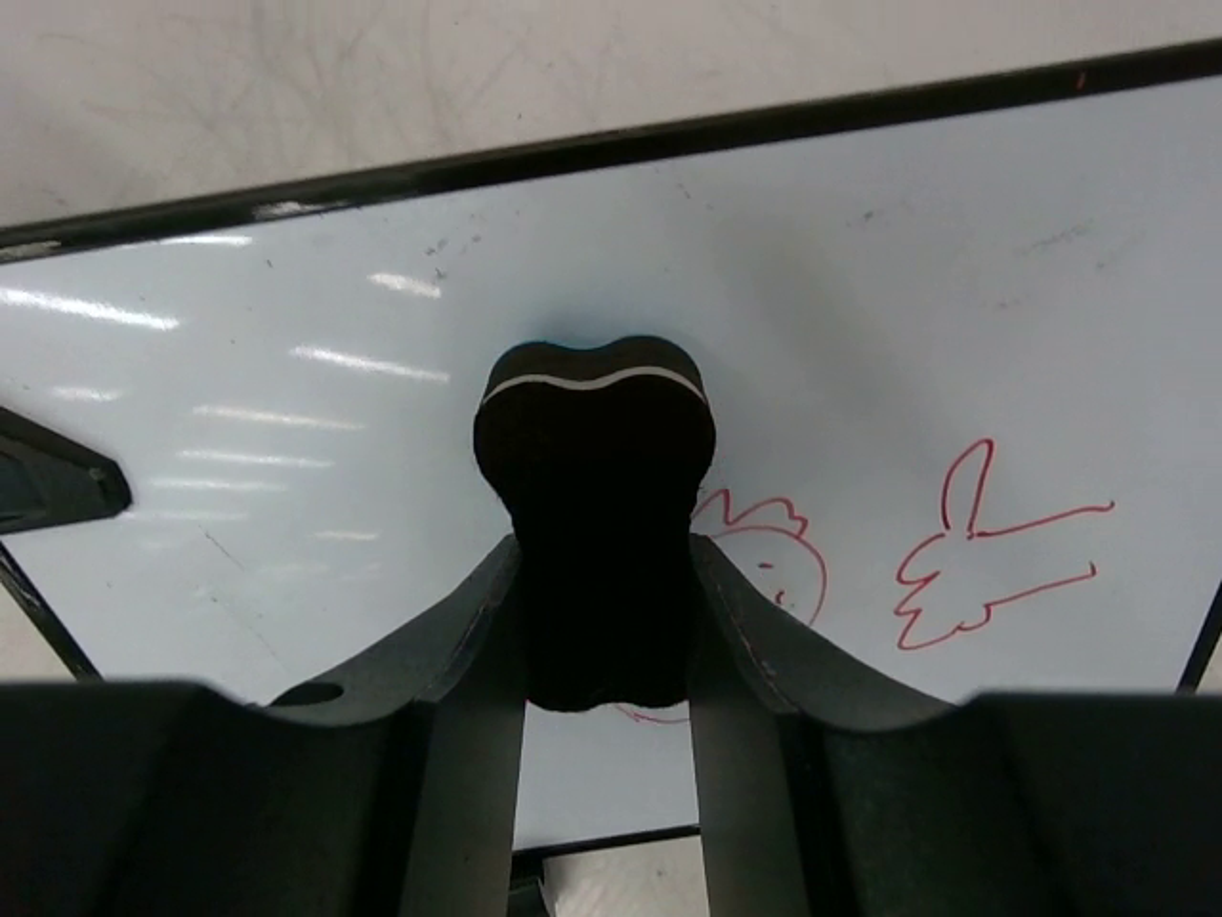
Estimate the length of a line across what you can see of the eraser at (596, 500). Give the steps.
True size ≈ 6.9 cm
Opposite edges: (590, 348), (606, 703)
Apparent size = √((606 - 590)² + (703 - 348)²) = 355 px
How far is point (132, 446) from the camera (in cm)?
15.4
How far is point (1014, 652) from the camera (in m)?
0.215
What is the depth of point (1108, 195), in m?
0.147
